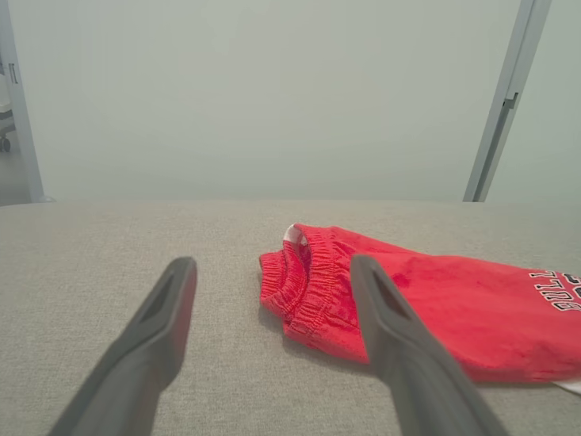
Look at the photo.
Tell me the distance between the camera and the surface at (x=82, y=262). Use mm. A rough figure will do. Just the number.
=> 353
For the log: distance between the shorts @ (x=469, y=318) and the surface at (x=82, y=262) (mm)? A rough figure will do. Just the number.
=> 335
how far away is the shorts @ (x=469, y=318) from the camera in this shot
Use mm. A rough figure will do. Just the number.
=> 288
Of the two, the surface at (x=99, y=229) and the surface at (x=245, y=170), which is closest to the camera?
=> surface at (x=99, y=229)
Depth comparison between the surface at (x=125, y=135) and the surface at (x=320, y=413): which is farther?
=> surface at (x=125, y=135)
